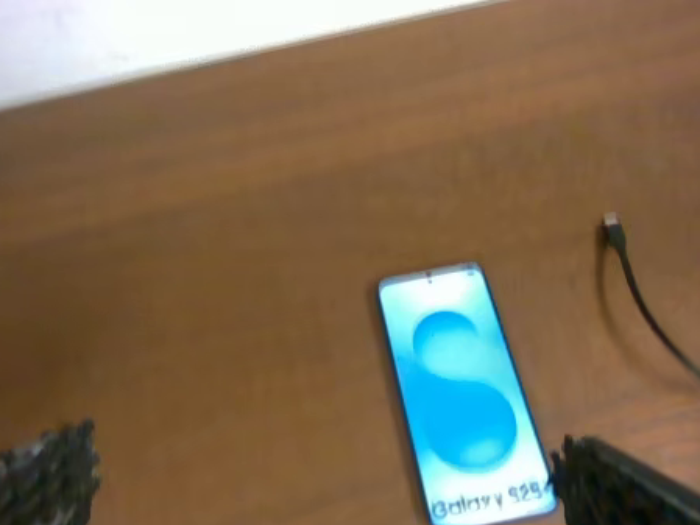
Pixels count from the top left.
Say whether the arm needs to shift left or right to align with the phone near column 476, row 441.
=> right
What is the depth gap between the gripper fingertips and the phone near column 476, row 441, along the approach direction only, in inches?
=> 6.3 in
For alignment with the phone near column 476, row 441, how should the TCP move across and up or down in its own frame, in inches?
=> right by 3.3 in; down by 5.9 in
